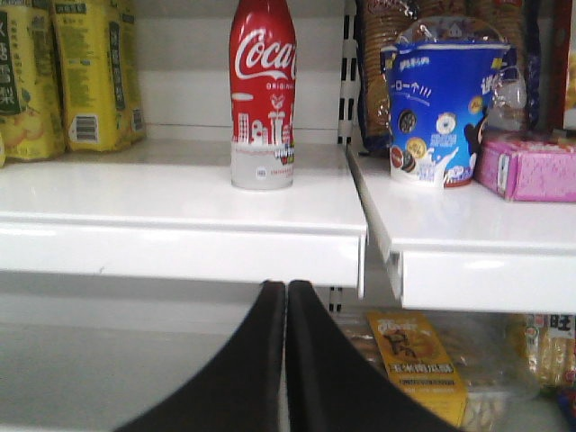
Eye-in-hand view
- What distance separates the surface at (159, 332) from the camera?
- approximately 69.1 centimeters
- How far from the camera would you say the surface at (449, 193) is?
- approximately 33.9 centimeters
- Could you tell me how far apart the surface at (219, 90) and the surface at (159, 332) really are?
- approximately 37.9 centimeters
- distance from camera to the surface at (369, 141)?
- approximately 49.3 centimeters
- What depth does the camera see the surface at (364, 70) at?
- approximately 49.6 centimeters
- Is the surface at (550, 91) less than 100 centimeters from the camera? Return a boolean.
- true
